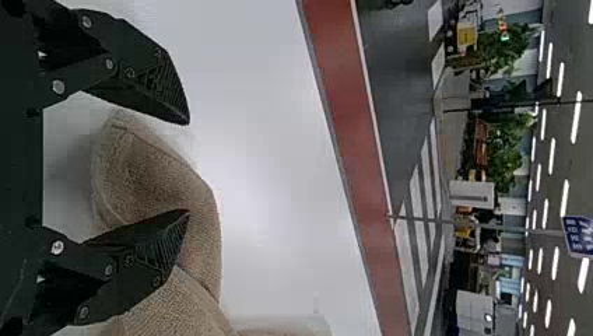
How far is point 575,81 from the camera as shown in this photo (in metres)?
6.973

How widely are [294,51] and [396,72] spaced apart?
374.9cm

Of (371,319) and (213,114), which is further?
(371,319)

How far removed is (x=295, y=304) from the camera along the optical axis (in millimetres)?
374

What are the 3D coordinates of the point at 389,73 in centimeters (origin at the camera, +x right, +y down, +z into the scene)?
(108.2, -108.7, 352.3)

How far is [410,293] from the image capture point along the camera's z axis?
4.442 m

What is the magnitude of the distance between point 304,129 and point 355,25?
101.96 inches

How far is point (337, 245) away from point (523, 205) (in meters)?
15.199

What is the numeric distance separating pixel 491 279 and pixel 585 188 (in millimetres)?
3593

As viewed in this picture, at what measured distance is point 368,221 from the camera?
294.9 centimetres

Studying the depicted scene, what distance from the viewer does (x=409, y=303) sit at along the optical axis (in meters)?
4.399

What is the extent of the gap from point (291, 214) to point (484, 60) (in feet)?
28.025

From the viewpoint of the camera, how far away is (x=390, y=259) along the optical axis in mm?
3608

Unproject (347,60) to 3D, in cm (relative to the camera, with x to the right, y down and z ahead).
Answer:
(41.9, -87.1, 249.0)

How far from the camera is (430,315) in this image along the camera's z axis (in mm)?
5723

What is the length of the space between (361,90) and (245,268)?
2.665 meters

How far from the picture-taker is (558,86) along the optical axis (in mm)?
8284

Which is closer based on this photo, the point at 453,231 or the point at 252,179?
the point at 252,179

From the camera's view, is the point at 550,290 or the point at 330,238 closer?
the point at 330,238

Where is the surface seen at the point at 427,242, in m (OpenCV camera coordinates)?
(2.305, 1.345, 5.325)

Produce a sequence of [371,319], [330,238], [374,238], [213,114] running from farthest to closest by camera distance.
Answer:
[374,238], [371,319], [330,238], [213,114]

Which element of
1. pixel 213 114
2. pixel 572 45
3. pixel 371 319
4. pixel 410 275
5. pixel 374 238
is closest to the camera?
pixel 213 114

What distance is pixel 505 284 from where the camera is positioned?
9780mm
